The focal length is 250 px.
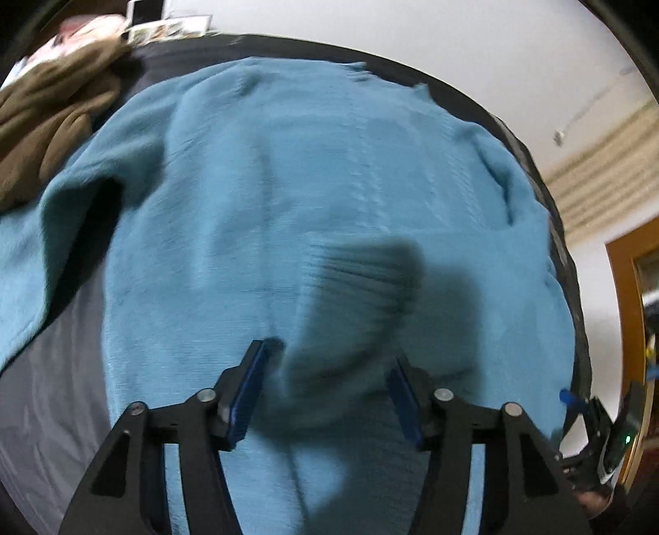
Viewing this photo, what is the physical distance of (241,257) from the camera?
137mm

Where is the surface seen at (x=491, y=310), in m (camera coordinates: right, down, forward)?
(0.129, 0.023, 0.167)

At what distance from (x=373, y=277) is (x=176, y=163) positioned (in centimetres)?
15.5

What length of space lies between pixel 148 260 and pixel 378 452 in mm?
174

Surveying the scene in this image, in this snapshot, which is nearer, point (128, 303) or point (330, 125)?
point (128, 303)

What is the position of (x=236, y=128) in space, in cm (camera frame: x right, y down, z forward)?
(-6.9, -11.8, 15.9)

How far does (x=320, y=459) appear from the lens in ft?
0.377

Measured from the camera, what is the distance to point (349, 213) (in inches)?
6.41

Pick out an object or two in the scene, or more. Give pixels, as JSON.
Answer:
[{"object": "brown garment", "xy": [49, 119]}]

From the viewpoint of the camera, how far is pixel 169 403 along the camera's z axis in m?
0.104

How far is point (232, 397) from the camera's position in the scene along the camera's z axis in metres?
0.076

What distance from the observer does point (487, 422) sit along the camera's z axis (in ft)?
0.212

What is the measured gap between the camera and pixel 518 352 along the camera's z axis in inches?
6.40

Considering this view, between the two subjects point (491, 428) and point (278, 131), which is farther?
point (278, 131)

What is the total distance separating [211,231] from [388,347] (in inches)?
4.83

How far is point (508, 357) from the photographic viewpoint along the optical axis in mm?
159

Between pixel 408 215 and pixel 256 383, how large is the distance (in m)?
0.152
